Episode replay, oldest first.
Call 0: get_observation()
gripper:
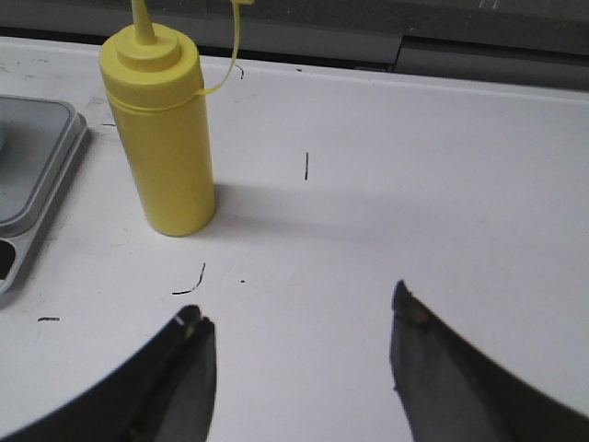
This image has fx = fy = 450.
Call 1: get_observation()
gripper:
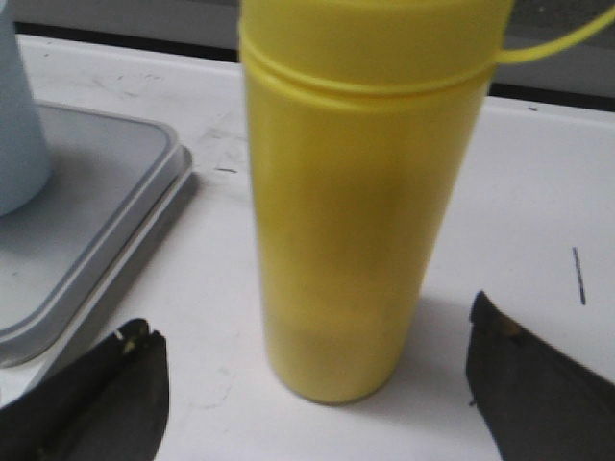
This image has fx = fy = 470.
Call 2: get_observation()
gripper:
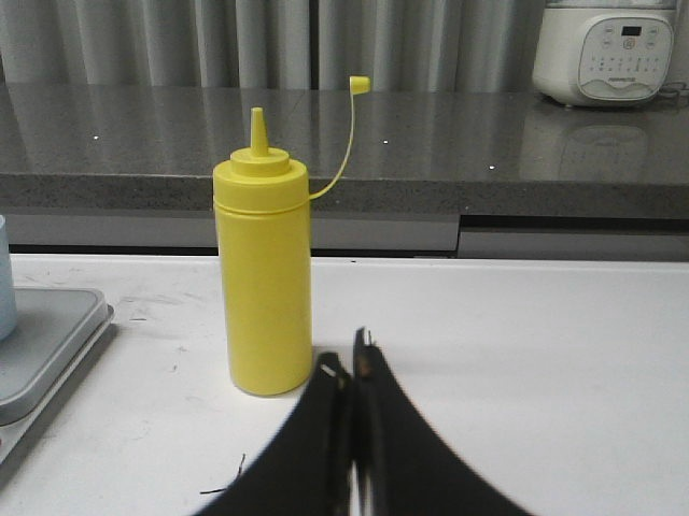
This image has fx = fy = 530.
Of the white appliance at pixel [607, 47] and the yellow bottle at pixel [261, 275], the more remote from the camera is the white appliance.
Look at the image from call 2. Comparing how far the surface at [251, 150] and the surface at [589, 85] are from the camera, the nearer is the surface at [251, 150].
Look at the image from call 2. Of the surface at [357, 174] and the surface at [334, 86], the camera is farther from the surface at [334, 86].
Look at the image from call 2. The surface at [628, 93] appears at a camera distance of 0.88 metres.
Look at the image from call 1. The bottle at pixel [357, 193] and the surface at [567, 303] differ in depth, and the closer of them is the bottle at pixel [357, 193].
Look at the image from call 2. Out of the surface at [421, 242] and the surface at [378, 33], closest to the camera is the surface at [421, 242].
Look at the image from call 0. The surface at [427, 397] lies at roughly 0.09 metres from the camera.
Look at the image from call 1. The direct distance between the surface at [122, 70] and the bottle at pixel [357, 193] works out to 0.34 metres.
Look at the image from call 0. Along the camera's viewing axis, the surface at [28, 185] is 0.37 metres out.
